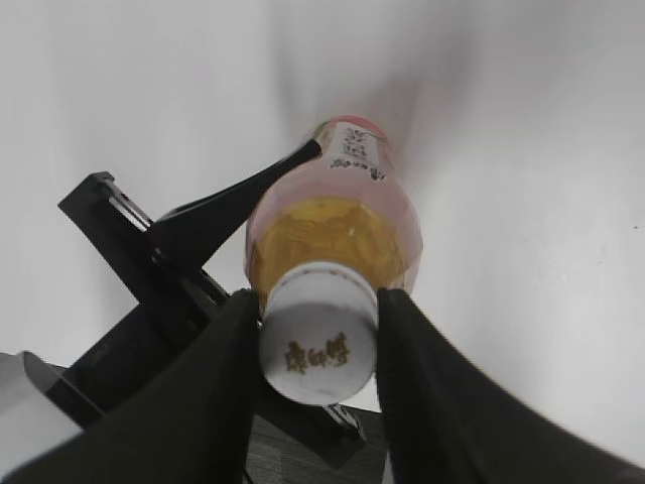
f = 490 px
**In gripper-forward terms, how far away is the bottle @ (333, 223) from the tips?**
Approximately 2.3 cm.

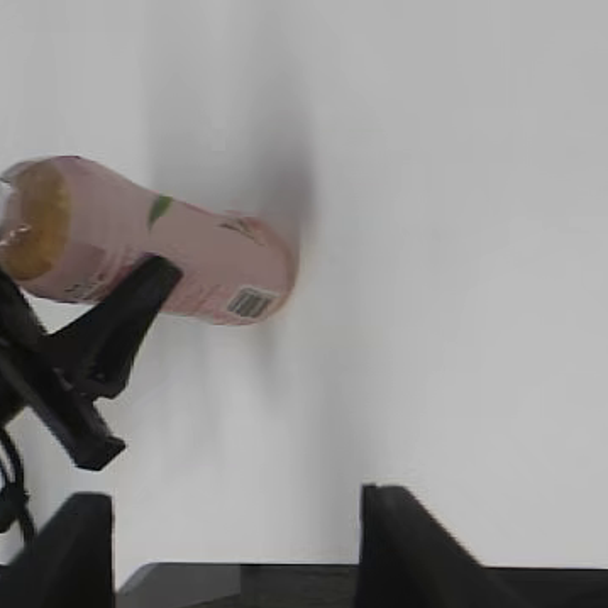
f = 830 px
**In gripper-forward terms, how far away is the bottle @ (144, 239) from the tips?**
Approximately 27.5 cm.

